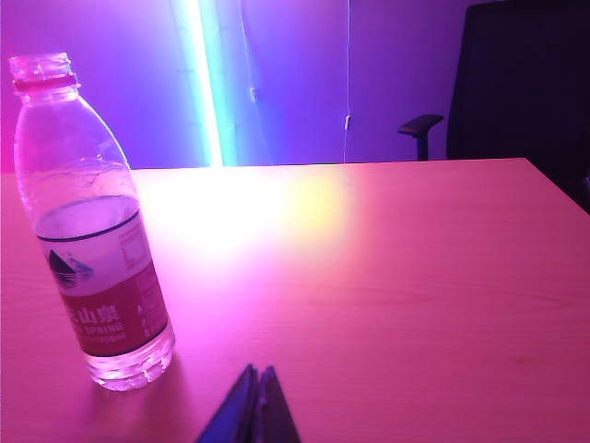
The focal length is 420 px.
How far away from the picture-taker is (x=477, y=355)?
31.3 centimetres

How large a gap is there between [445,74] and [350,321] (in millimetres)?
1590

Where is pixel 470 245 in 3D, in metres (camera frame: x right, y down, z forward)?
(0.183, 0.028, 0.453)

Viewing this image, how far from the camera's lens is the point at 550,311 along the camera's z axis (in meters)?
0.352

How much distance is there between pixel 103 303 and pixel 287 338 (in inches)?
5.64

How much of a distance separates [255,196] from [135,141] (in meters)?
1.538

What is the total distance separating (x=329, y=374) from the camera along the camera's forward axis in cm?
30.7

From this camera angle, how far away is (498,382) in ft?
0.951

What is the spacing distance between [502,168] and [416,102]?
118.3 cm

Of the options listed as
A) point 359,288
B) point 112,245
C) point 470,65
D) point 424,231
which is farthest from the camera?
point 470,65

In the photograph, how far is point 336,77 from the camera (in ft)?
5.750

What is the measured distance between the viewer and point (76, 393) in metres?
0.307

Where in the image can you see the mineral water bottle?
(93,232)

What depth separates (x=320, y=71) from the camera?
1.752 meters

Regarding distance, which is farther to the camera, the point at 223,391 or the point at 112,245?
the point at 223,391

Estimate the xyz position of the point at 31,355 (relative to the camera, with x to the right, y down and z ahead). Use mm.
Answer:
(-221, 112, 347)

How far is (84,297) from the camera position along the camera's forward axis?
267 millimetres

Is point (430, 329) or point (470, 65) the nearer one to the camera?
point (430, 329)
